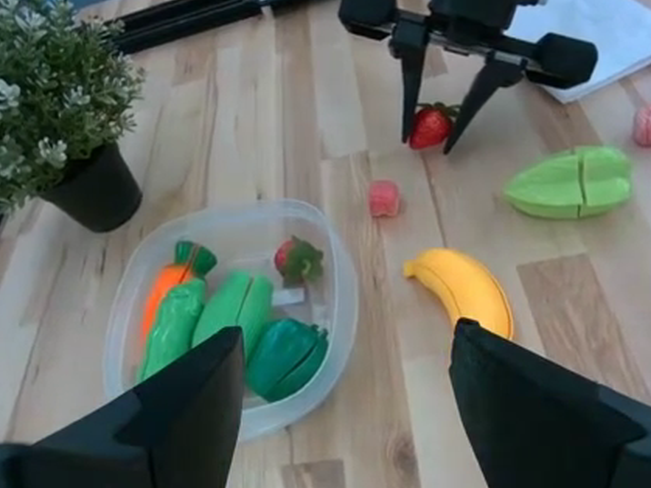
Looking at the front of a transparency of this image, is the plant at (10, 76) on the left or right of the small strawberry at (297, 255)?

left

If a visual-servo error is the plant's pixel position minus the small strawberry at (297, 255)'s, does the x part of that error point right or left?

left

